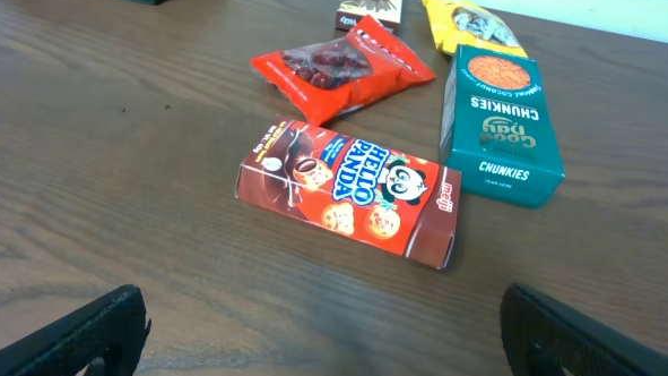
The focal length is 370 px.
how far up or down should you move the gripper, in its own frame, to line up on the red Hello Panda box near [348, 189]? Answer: 3.0 centimetres down
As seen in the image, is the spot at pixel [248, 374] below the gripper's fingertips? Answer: yes
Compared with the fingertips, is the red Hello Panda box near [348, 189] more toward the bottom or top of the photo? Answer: top
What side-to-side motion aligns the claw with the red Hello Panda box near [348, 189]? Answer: 1.8 centimetres to the right
